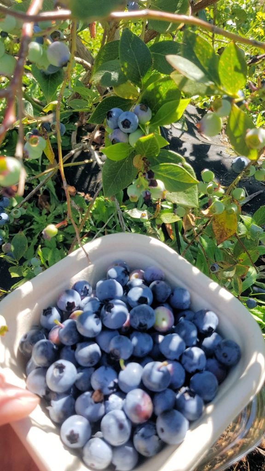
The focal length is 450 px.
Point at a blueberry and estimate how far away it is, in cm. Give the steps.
Pixel: (138, 406)
Edges: (135, 389), (141, 423)
Size in pixels = √((141 − 135)² + (423 − 389)²) = 35 px
Physical size ≈ 1.6 cm
Distance = focal length × physical size / size in pixels = 450 × 1.6 / 35 = 20.6 cm
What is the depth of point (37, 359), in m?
0.22
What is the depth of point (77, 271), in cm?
26.0
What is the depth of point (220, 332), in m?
0.24
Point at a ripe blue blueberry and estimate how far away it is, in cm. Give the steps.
Pixel: (75, 431)
Edges: (70, 447), (81, 415)
Size in pixels = √((81 − 70)² + (447 − 415)²) = 34 px
Physical size ≈ 1.5 cm
Distance = focal length × physical size / size in pixels = 450 × 1.5 / 34 = 19.9 cm
